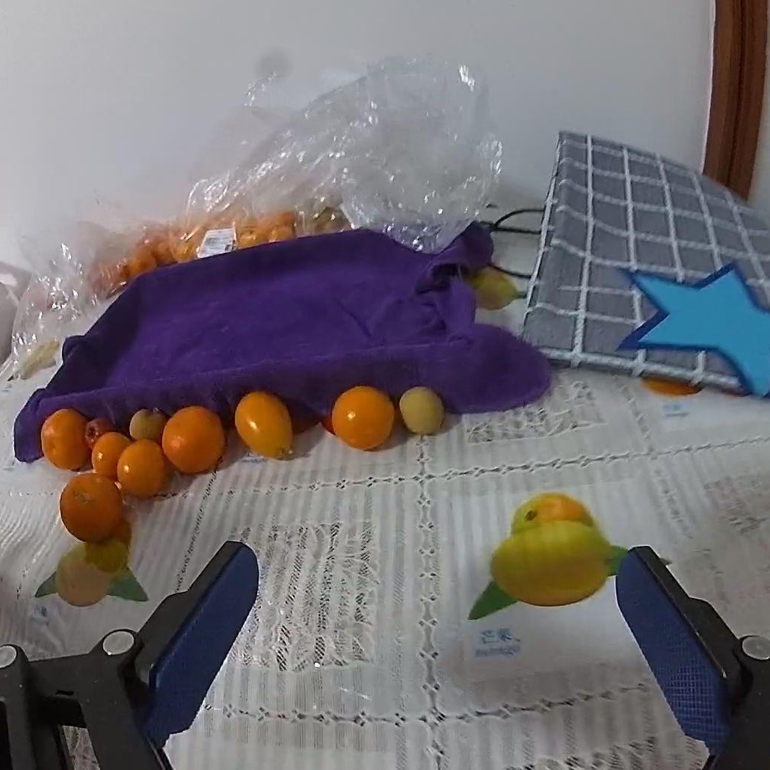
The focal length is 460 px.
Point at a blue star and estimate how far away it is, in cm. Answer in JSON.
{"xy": [711, 315], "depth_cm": 27.9}
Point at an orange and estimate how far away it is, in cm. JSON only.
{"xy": [192, 439], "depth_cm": 23.2}
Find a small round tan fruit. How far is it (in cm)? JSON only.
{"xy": [420, 406], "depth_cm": 24.4}
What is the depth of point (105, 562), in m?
0.197
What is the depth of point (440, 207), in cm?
37.5
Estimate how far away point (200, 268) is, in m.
0.399
